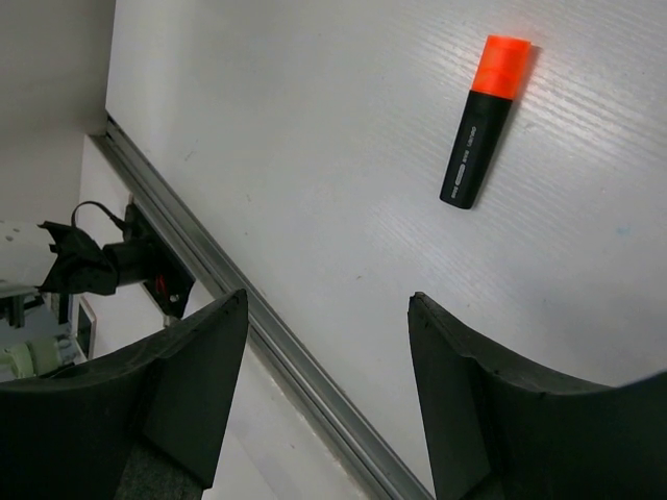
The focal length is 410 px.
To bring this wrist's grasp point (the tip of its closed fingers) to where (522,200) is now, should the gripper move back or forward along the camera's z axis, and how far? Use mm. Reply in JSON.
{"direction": "forward", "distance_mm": 107}

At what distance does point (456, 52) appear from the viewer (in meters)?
0.27

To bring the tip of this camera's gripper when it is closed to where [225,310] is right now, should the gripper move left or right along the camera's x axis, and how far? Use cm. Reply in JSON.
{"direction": "left", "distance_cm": 2.9}

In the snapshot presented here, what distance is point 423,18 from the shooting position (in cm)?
28.1

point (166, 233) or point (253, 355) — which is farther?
point (166, 233)

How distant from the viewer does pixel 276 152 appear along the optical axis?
0.40m

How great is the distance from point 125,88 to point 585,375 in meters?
0.67

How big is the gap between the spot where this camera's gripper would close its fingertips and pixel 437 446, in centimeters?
6.3

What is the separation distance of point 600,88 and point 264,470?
0.51 metres

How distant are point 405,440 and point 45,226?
0.47 meters

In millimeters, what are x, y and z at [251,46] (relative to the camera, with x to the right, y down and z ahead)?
(-90, -199, 402)

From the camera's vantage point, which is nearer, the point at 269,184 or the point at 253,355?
the point at 269,184

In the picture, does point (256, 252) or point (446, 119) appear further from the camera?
point (256, 252)

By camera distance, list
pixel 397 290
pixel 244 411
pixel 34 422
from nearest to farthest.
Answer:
pixel 34 422, pixel 397 290, pixel 244 411

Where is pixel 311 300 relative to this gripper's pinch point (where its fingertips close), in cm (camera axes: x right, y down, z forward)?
(-2.5, 3.3, 25.1)

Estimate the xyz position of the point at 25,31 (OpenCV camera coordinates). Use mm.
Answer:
(-448, -305, 574)

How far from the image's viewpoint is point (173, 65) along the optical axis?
1.649 feet

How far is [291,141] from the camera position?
385 millimetres

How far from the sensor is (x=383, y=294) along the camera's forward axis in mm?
340

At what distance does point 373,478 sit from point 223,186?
34.4cm

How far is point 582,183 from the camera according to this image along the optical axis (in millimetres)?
233

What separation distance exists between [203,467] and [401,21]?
299 millimetres

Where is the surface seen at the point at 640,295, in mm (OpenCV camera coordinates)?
(163, 26, 222)

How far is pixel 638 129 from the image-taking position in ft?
0.70

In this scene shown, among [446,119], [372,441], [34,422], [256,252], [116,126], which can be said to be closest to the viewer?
[34,422]

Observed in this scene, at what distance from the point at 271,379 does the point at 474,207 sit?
29.9cm

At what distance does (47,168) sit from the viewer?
70.6 centimetres
